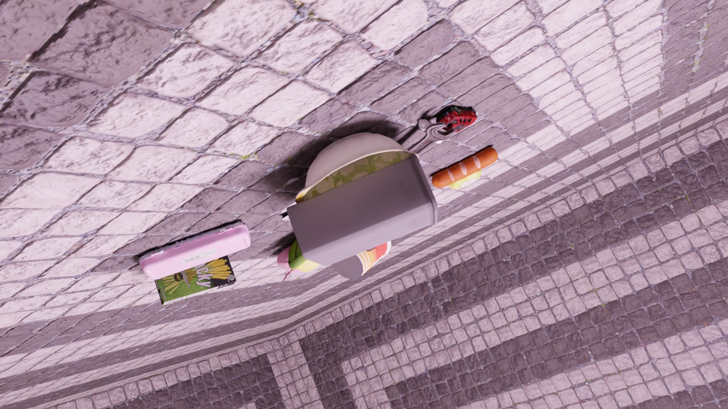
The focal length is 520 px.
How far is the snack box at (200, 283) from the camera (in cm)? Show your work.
Edges: (158, 293), (232, 268)
Real span ≈ 15.7 cm
Span in the image = √((232 - 158)² + (293 - 268)²) = 78 px
Depth = focal length × real span / span in the image = 520 × 15.7 / 78 = 104.7 cm
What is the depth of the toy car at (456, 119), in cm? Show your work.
Edges: (435, 117), (477, 117)
Real span ≈ 7.3 cm
Span in the image = 477 - 435 = 42 px
Depth = focal length × real span / span in the image = 520 × 7.3 / 42 = 90.4 cm
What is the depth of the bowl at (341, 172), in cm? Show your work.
Edges: (294, 201), (410, 154)
Real span ≈ 20.6 cm
Span in the image = √((410 - 294)² + (201 - 154)²) = 125 px
Depth = focal length × real span / span in the image = 520 × 20.6 / 125 = 85.7 cm
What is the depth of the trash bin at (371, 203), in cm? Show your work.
Edges: (298, 242), (429, 184)
Real span ≈ 24.4 cm
Span in the image = √((429 - 298)² + (242 - 184)²) = 143 px
Depth = focal length × real span / span in the image = 520 × 24.4 / 143 = 88.7 cm
